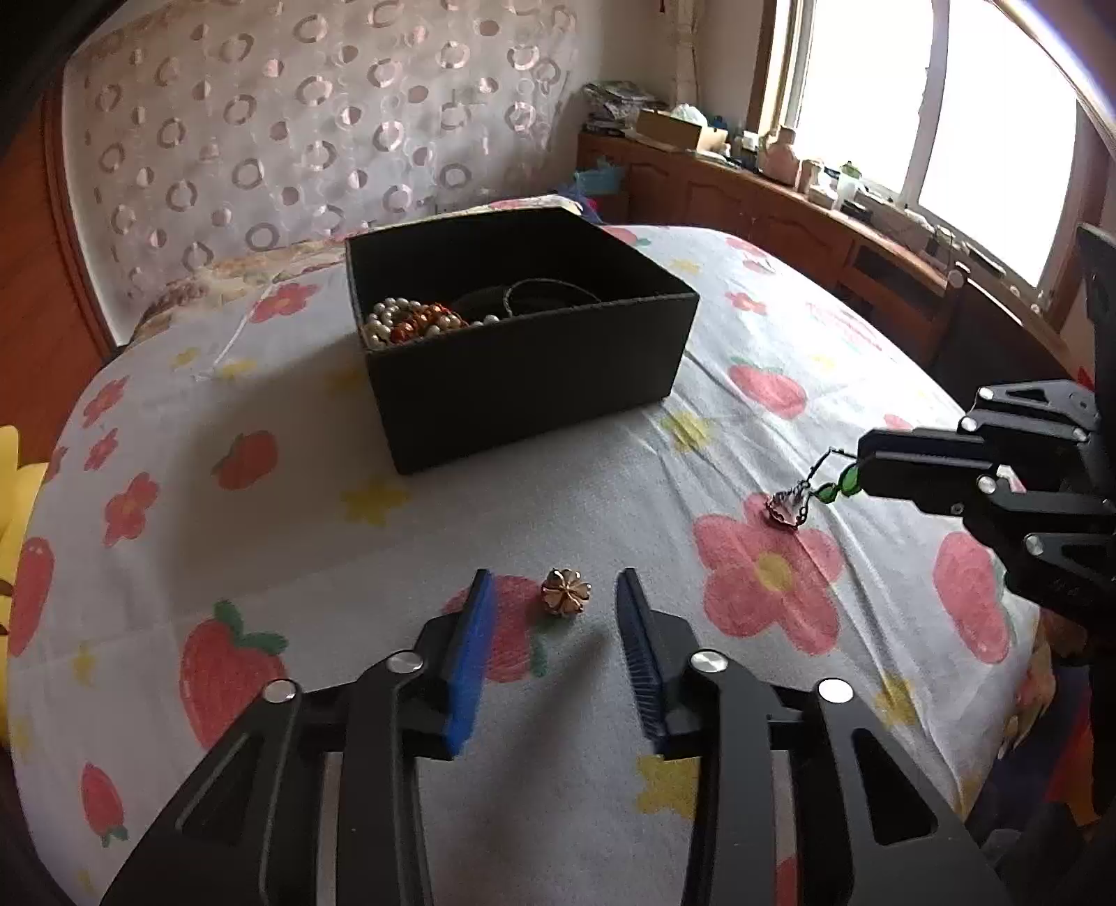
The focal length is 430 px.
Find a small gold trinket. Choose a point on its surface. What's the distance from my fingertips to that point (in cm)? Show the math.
Where the fingertips would meet: at (556, 585), depth ≈ 13.1 cm
Small gold trinket: at (567, 592), depth ≈ 12.5 cm
Forward = object depth - fingertip depth = 12.5 - 13.1 = -0.6 cm
Right of the fingertips ≈ 0.3 cm
Down from the fingertips ≈ 0.1 cm
Straight-line distance = sqrt(forward^2 + right^2 + down^2) = sqrt((-0.6)^2 + 0.3^2 + 0.1^2) = 0.7 cm
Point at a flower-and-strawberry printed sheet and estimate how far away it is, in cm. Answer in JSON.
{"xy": [227, 533], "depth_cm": 13.0}
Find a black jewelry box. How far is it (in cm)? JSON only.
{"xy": [466, 391], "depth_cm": 13.8}
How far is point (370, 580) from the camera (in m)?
0.127
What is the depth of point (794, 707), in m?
0.065
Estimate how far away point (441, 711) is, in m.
0.067
